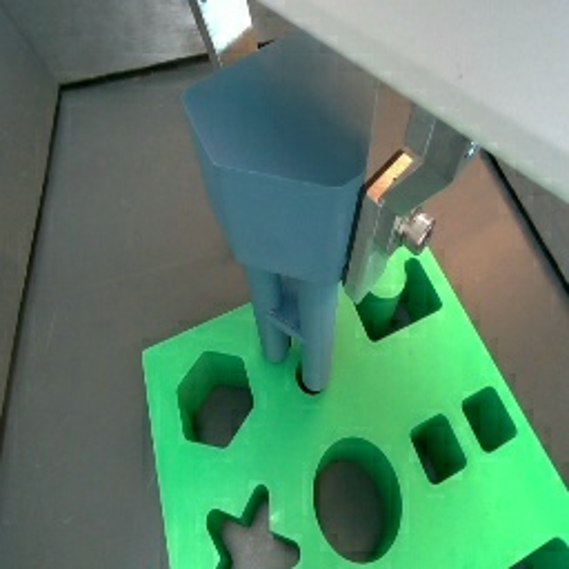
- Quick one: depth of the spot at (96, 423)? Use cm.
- The camera is 27.9 cm from the spot at (96, 423).
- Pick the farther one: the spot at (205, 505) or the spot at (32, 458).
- The farther one is the spot at (32, 458).
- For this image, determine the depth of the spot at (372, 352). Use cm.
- The depth is 24.5 cm.
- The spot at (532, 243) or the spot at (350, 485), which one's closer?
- The spot at (350, 485) is closest.
